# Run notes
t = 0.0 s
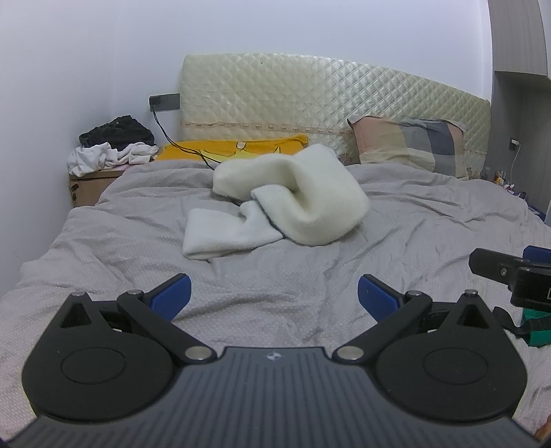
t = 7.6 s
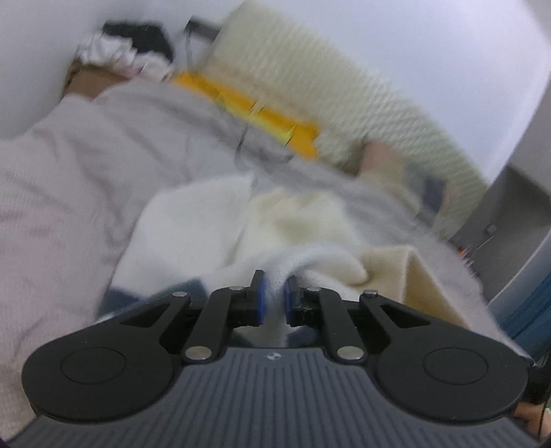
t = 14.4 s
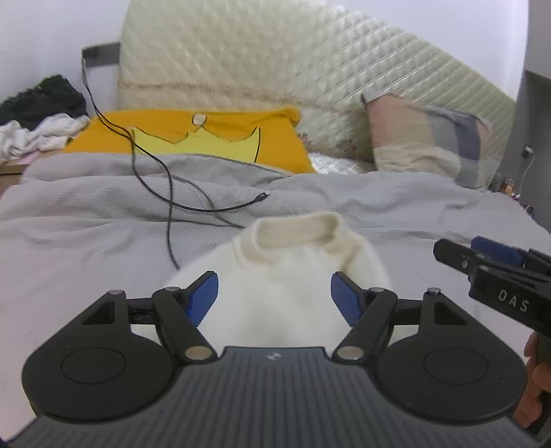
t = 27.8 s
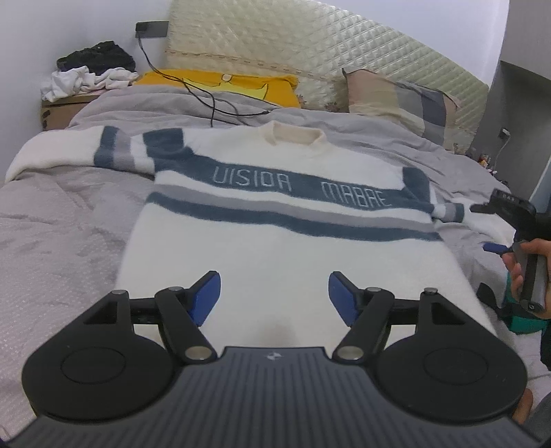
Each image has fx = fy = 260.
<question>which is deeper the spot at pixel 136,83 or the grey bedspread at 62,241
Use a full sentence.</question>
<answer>Of the spot at pixel 136,83 and the grey bedspread at 62,241, the camera is farther from the spot at pixel 136,83.</answer>
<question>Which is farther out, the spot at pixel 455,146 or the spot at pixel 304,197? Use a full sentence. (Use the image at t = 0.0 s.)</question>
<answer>From the camera's viewpoint, the farther of the spot at pixel 455,146 and the spot at pixel 304,197 is the spot at pixel 455,146.</answer>
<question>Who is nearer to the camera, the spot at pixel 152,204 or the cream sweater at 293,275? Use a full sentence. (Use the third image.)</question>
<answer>Of the spot at pixel 152,204 and the cream sweater at 293,275, the shallower in depth is the cream sweater at 293,275.</answer>
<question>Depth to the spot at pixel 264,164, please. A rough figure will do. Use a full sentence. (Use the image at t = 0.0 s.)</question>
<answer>Relative to the camera, the spot at pixel 264,164 sits at a depth of 65 centimetres.</answer>
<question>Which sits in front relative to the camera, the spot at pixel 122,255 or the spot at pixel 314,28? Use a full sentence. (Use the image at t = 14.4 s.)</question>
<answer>Comparing the spot at pixel 122,255 with the spot at pixel 314,28, the nearer to the camera is the spot at pixel 122,255.</answer>
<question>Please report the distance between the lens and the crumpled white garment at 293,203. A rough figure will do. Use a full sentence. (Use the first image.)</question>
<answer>The distance between the camera and the crumpled white garment at 293,203 comes out to 57 centimetres.</answer>
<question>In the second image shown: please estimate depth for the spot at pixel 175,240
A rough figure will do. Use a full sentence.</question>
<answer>In camera coordinates, the spot at pixel 175,240 has a depth of 32 centimetres.</answer>
